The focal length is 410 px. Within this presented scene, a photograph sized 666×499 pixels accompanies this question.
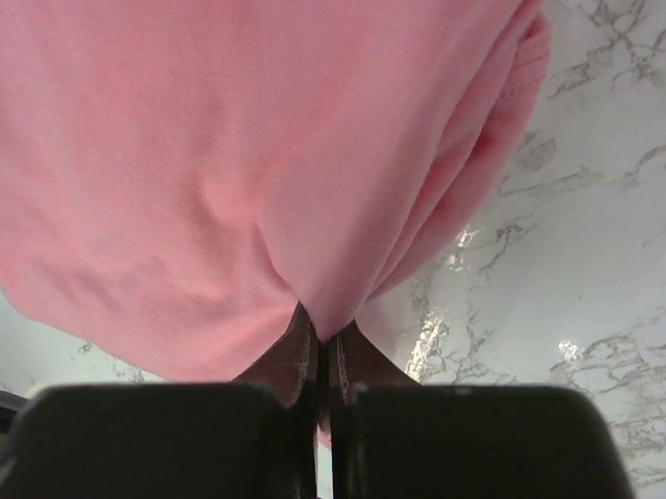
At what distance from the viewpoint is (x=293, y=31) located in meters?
0.12

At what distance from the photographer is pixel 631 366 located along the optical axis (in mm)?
167

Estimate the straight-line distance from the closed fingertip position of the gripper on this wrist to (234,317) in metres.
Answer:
0.04

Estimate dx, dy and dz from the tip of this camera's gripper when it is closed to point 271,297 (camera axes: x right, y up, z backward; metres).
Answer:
(-0.021, 0.003, -0.006)

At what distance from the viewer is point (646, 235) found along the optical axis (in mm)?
136

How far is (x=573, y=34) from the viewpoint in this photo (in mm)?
111

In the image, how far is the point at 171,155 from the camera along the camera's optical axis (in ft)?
0.47

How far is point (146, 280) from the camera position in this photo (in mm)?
177

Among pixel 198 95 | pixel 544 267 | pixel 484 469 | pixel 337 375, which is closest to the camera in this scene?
pixel 484 469

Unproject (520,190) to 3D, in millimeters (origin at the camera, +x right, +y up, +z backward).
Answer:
(65, 20, -138)

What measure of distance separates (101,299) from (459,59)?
0.18 m

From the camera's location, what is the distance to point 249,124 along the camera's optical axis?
0.429 ft

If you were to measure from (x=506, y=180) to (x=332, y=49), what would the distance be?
0.07 m

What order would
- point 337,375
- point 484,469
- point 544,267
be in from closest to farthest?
1. point 484,469
2. point 337,375
3. point 544,267

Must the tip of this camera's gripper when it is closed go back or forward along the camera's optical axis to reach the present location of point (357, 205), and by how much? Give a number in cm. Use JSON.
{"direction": "back", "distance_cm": 3.5}

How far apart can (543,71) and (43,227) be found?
0.682ft

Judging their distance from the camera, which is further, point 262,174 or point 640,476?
point 640,476

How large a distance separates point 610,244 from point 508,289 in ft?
0.12

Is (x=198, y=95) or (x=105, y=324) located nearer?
(x=198, y=95)

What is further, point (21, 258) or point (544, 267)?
point (21, 258)

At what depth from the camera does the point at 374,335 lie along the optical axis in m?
0.19

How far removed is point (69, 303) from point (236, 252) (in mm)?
107

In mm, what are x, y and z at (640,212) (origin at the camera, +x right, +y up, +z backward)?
(102, 13, -132)

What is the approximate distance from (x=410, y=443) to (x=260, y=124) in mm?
117

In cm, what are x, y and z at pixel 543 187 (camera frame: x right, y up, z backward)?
(7.1, 2.1, -13.6)

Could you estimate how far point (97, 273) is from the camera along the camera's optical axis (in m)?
0.19

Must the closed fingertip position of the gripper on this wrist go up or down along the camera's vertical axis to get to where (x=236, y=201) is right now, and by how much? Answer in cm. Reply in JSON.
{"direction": "up", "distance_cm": 3.8}
